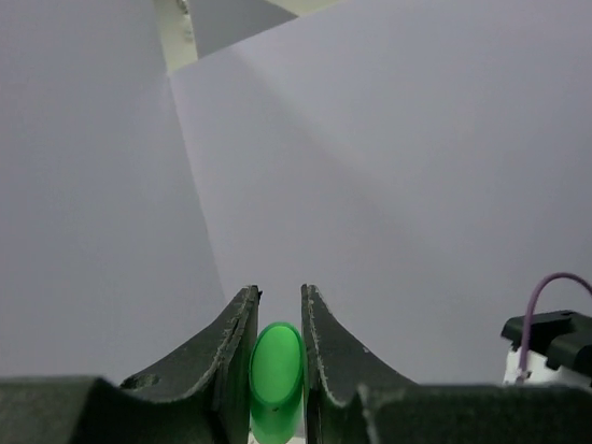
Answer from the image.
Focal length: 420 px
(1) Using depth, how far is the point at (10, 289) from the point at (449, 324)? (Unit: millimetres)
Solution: 769 mm
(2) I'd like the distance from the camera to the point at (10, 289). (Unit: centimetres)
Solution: 62.9 cm
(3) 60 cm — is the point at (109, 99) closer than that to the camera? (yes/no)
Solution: no
